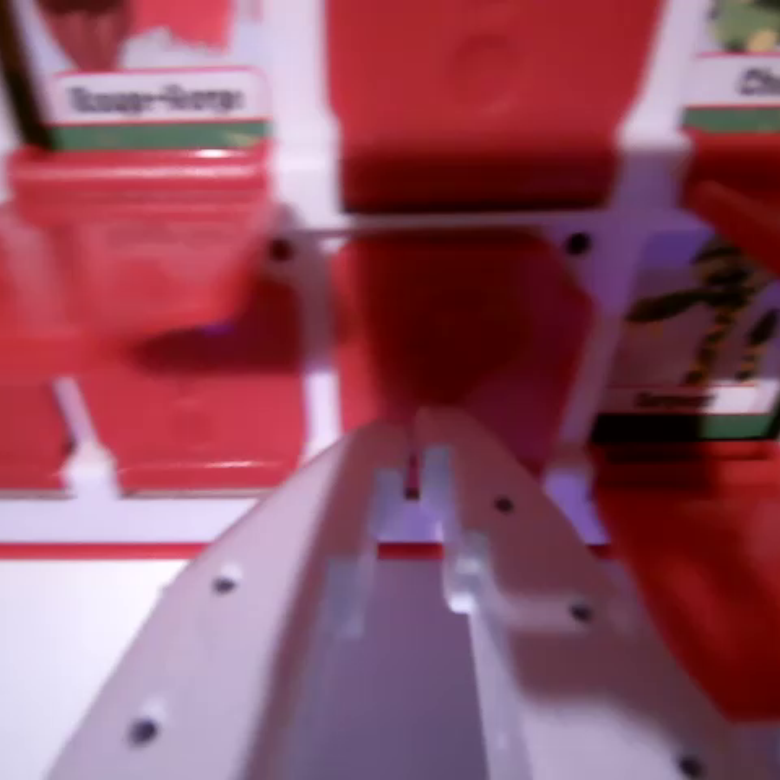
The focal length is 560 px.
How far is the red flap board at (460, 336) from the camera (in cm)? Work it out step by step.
Physical span ≈ 2.8 cm
Edges: (338, 310), (577, 361)
Apparent span = √((577 − 338)² + (361 − 310)²) = 244 px
Depth = focal length × physical span / apparent span = 560 × 2.8 / 244 = 6.4 cm
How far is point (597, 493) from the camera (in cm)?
7.5
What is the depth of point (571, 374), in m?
0.065
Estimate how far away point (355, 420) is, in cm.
7.2
